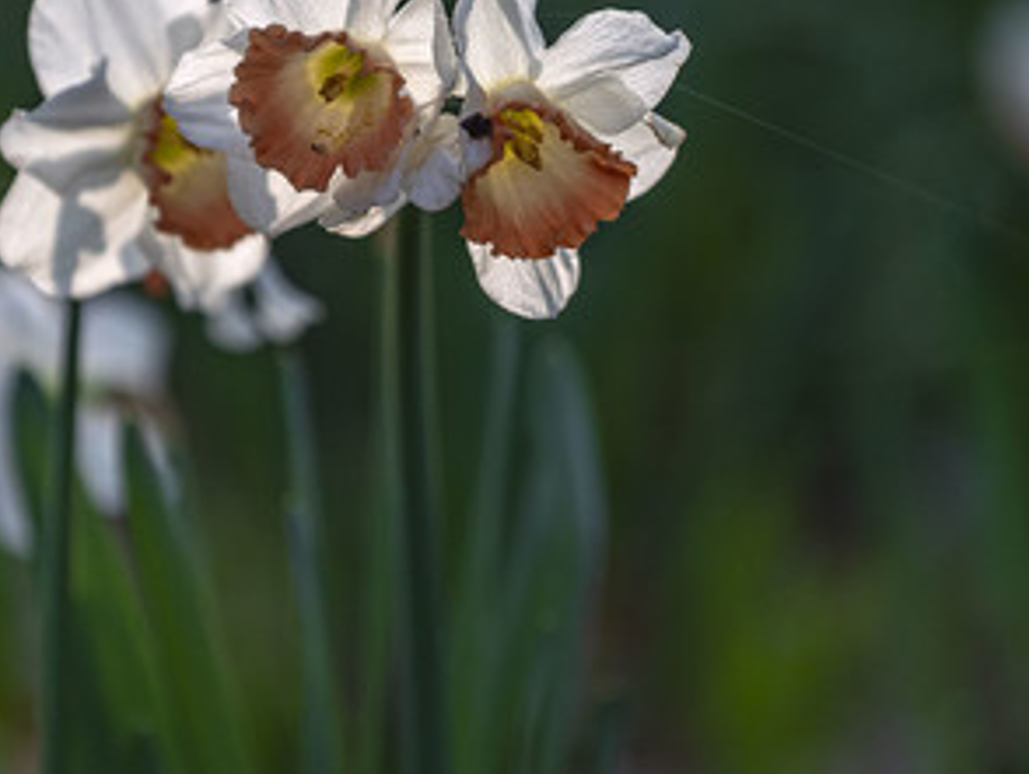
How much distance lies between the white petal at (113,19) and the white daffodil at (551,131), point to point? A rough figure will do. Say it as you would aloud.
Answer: Eleven centimetres
